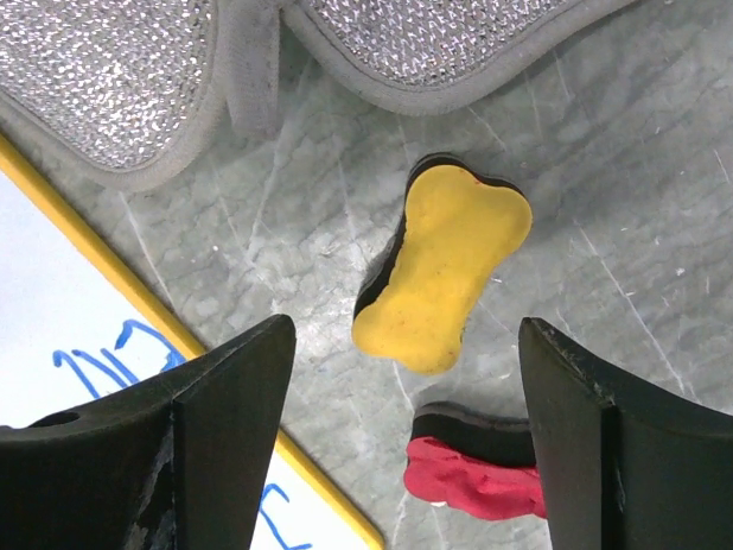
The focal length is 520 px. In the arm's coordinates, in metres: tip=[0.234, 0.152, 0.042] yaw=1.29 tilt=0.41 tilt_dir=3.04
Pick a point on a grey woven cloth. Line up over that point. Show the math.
Grey woven cloth: at (108, 63)
Where the gripper would land: (413, 295)
Gap right in the picture ≈ -0.078 m
Gap up in the picture ≈ 0.071 m
Picture right, in the arm's axes = (cos(yaw), sin(yaw)) = (cos(1.29), sin(1.29)) = (0.277, 0.961)
Picture up, in the arm's axes = (-sin(yaw), cos(yaw)) = (-0.961, 0.277)
Move = gap right * picture right + gap up * picture up = -0.078 * (0.277, 0.961) + 0.071 * (-0.961, 0.277) = (-0.090, -0.055) m
New position = tip + move = (0.234, 0.152) + (-0.090, -0.055) = (0.144, 0.097) m
Length of the move = sqrt((-0.090)^2 + (-0.055)^2) = 0.105 m
Lined up before the move (within 0.02 m)? 0.105 >= 0.02, so no
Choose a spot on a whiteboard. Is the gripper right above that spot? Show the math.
Whiteboard: at (34, 340)
Where the gripper would land: (413, 295)
Gap right in the picture ≈ -0.150 m
Gap up in the picture ≈ -0.030 m
Picture right, in the arm's axes = (cos(yaw), sin(yaw)) = (cos(1.29), sin(1.29)) = (0.277, 0.961)
Picture up, in the arm's axes = (-sin(yaw), cos(yaw)) = (-0.961, 0.277)
Move = gap right * picture right + gap up * picture up = -0.150 * (0.277, 0.961) + (-0.030) * (-0.961, 0.277) = (-0.013, -0.152) m
New position = tip + move = (0.234, 0.152) + (-0.013, -0.152) = (0.221, 0.000) m
Length of the move = sqrt((-0.013)^2 + (-0.152)^2) = 0.153 m
Lined up (within 0.02 m)? 0.153 >= 0.02, so no
